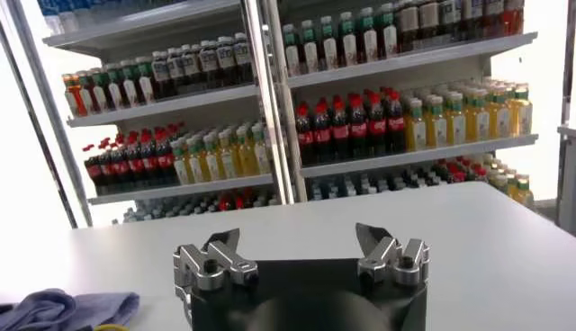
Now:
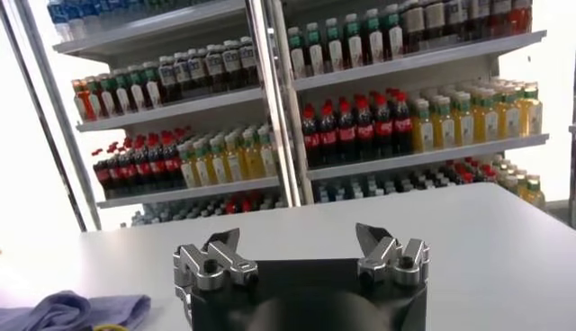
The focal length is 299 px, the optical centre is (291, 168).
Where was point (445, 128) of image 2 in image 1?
[438, 127]
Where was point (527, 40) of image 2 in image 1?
[519, 42]
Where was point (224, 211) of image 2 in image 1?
[217, 208]
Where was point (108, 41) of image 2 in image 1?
[100, 35]
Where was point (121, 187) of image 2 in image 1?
[113, 183]
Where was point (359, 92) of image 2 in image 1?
[353, 90]
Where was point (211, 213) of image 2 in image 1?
[205, 210]
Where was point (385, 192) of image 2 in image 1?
[378, 191]
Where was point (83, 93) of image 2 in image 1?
[74, 87]
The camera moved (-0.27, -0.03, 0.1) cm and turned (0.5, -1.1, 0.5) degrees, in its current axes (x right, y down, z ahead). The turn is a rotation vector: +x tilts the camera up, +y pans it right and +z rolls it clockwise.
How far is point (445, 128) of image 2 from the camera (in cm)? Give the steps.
Match in image 1: (438, 127)
Lens distortion: small
With the camera's turn undone = (438, 127) rotated by (-0.5, 1.1, -0.5) degrees = (445, 128)
Shift in x = 445 - 445 = 0 px, too small to triangulate
Depth by eye ≈ 110.0 cm
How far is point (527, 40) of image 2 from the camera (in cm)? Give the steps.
Match in image 1: (519, 42)
Lens distortion: small
With the camera's turn undone = (519, 42) rotated by (-0.5, 1.1, -0.5) degrees = (526, 41)
Shift in x = 526 - 527 = -1 px, too small to triangulate
Depth by eye ≈ 101.1 cm
